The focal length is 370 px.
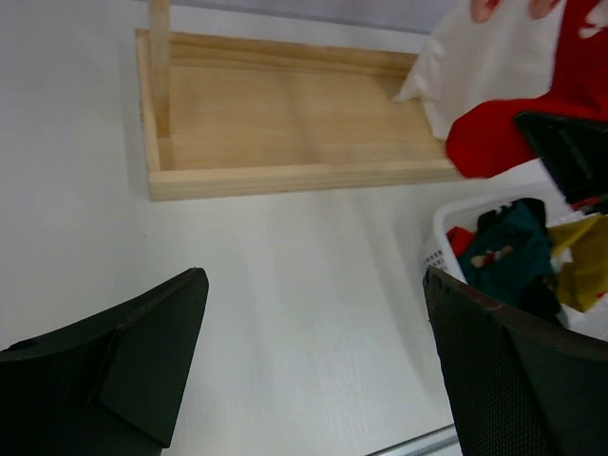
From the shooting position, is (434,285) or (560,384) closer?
(560,384)

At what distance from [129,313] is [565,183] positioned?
35.0 cm

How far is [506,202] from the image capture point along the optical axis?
1.756ft

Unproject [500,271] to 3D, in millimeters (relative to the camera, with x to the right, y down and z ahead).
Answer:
(264, 59, 509)

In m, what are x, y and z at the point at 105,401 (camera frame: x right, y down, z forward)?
(-0.044, 0.038, 0.080)

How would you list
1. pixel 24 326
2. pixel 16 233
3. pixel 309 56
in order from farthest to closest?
pixel 309 56
pixel 16 233
pixel 24 326

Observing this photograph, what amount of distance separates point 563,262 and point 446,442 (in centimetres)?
33.0

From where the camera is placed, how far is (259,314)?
45.9 cm

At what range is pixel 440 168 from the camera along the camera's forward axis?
58.6cm

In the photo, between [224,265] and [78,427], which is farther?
[224,265]

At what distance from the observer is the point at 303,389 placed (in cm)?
44.2

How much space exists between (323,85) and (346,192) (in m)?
0.203

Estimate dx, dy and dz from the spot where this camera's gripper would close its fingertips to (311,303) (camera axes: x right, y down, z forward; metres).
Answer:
(0.002, 0.079, 0.336)

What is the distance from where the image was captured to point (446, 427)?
0.479m

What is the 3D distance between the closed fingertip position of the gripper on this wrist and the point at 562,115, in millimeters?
276

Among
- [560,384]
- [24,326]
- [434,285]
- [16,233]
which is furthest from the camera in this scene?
[16,233]

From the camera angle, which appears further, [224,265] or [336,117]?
[336,117]

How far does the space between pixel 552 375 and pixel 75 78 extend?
2.000ft

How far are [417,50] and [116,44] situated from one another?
0.561 m

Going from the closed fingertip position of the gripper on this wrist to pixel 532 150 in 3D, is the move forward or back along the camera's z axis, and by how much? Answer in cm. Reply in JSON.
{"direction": "forward", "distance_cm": 17.1}

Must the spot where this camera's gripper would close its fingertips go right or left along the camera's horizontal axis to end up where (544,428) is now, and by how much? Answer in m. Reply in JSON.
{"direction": "right", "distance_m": 0.044}

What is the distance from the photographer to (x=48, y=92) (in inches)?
18.89

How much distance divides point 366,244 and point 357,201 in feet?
0.226

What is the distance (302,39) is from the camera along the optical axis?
66.7 cm

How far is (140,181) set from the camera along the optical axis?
474 mm

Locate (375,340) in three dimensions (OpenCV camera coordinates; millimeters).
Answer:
(89, 149, 493)

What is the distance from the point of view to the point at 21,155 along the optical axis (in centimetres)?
44.1
